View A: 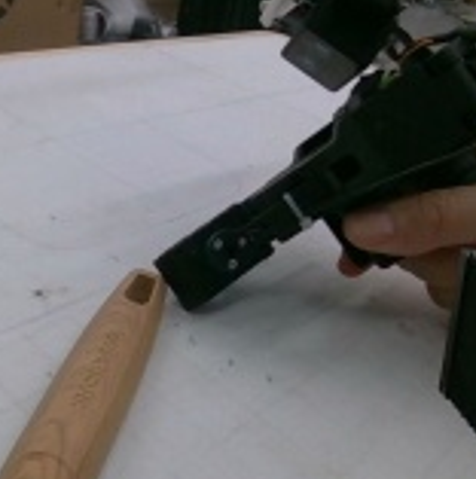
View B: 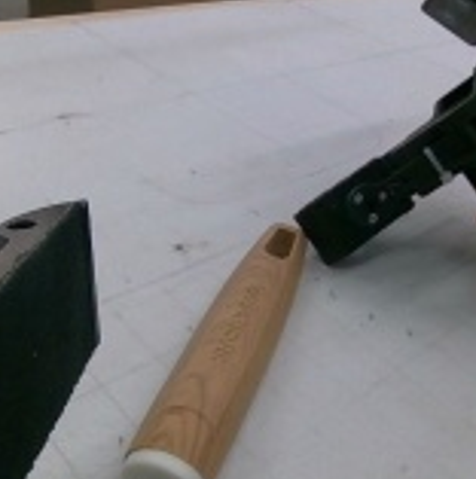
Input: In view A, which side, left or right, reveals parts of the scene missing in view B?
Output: right
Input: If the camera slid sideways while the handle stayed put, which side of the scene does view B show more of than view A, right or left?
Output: left
